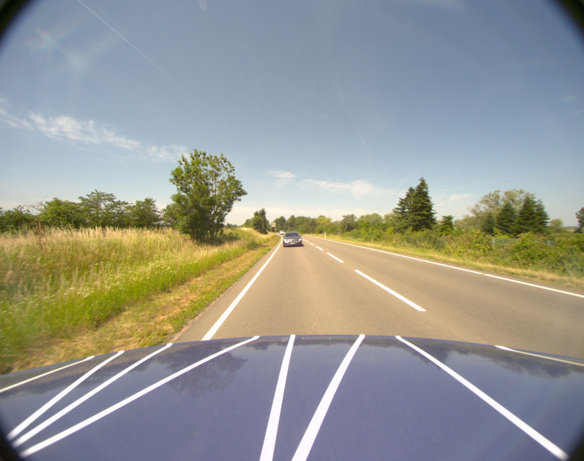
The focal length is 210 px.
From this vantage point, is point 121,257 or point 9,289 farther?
point 121,257

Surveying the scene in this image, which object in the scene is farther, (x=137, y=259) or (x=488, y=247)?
(x=488, y=247)

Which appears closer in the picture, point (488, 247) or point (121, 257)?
point (121, 257)

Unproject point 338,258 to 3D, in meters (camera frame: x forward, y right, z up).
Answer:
(11.63, 2.55, -1.47)

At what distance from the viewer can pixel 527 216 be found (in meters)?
37.1

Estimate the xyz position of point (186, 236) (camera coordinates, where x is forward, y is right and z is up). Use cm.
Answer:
(1621, -846, -28)

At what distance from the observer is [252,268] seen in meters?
9.09

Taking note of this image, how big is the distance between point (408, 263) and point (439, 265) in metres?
1.17

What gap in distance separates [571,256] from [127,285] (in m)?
14.2

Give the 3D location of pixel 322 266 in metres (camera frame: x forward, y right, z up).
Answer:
(9.27, 1.31, -1.54)

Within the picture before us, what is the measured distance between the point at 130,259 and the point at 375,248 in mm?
15589

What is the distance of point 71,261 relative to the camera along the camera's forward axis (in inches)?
245

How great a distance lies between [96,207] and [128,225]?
14.4 ft

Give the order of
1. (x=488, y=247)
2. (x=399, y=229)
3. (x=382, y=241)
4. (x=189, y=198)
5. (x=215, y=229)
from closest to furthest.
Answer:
(x=488, y=247) → (x=189, y=198) → (x=215, y=229) → (x=382, y=241) → (x=399, y=229)

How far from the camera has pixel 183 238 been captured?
46.1ft

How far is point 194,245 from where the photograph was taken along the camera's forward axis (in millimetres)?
14820

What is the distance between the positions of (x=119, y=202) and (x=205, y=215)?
25.9 meters

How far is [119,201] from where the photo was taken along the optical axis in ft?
104

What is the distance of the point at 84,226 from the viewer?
28475 mm

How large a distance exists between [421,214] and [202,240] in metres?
39.8

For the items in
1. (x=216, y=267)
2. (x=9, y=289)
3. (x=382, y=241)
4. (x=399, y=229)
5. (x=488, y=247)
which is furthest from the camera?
(x=399, y=229)

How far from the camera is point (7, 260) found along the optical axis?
16.1 ft

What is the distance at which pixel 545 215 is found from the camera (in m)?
37.2
